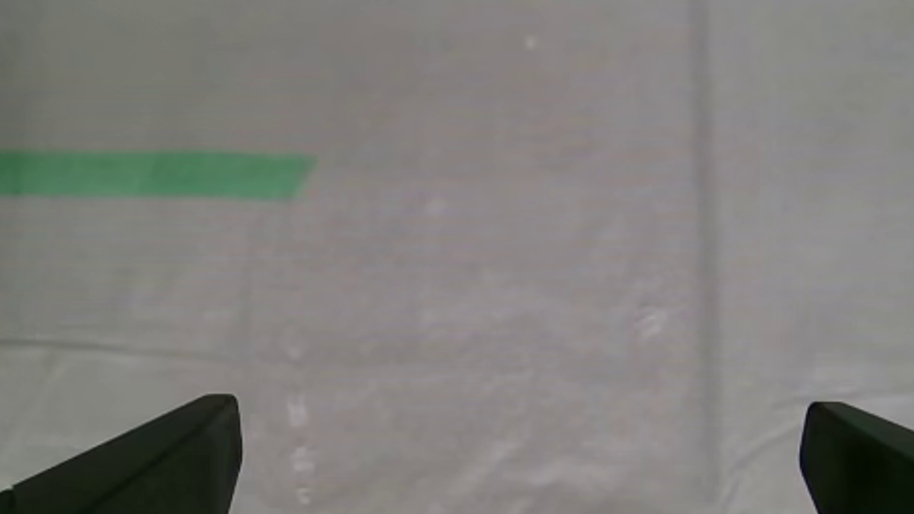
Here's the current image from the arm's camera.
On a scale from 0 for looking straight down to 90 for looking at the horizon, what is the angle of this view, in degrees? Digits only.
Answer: 11
